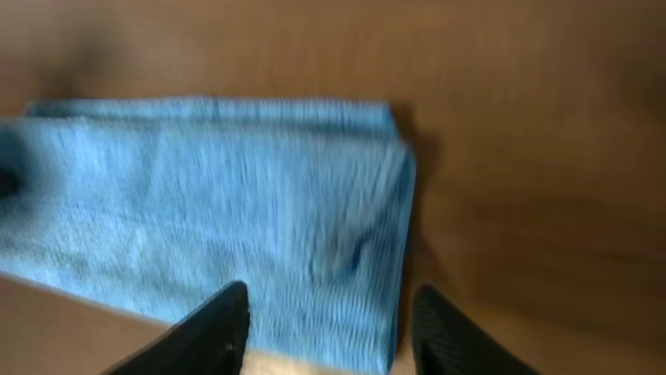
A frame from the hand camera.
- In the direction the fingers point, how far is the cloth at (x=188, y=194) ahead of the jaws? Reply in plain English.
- 8 cm in the pointing direction.
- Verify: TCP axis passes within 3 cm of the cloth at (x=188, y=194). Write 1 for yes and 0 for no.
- 0
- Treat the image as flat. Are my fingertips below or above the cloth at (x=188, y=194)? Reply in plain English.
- In the image, the fingertips are below the cloth at (x=188, y=194).
